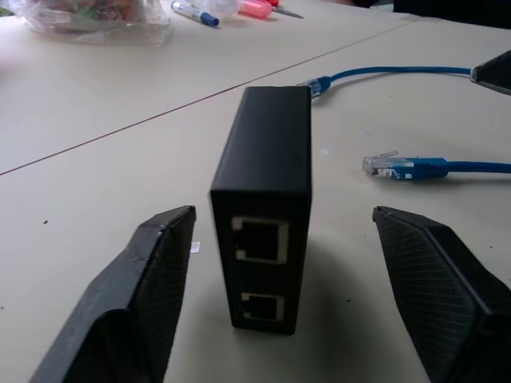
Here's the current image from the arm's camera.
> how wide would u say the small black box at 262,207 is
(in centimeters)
about 2.1 cm
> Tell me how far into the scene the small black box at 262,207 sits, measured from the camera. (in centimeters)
about 6.9 cm
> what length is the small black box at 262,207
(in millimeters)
about 77 mm
